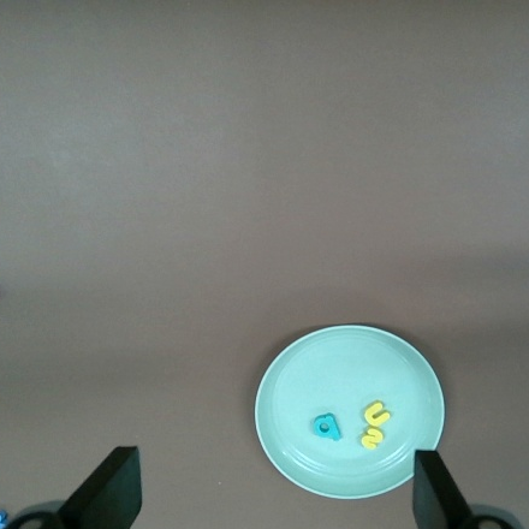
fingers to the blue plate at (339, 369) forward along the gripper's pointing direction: 328 mm
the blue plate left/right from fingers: 43 mm to the right
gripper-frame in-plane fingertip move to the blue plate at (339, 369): 43 mm to the right, then 63 mm down
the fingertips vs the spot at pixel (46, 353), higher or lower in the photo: lower
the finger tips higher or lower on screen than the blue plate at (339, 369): lower
